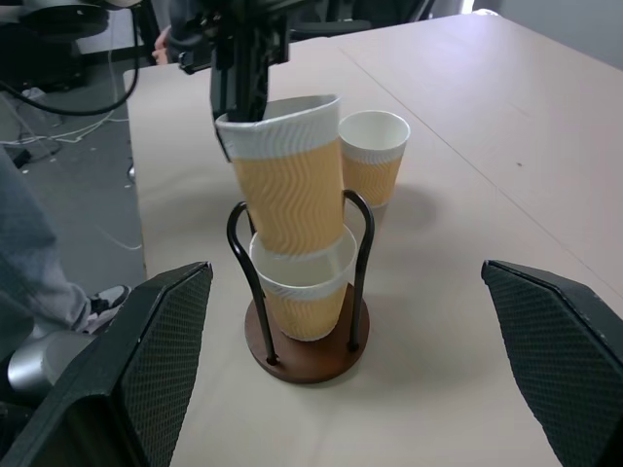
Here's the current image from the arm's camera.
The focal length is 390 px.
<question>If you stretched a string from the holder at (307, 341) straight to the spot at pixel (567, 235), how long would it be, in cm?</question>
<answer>29.2</answer>
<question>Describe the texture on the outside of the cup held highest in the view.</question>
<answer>wavy ridges</answer>
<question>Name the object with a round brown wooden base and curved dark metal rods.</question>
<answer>a cup holder</answer>
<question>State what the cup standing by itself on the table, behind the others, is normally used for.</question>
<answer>holding drinks</answer>
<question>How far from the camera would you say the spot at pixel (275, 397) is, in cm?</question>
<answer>28.4</answer>
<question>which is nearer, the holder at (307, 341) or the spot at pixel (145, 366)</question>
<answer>spot at pixel (145, 366)</answer>
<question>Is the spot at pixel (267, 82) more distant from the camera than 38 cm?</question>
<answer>No</answer>
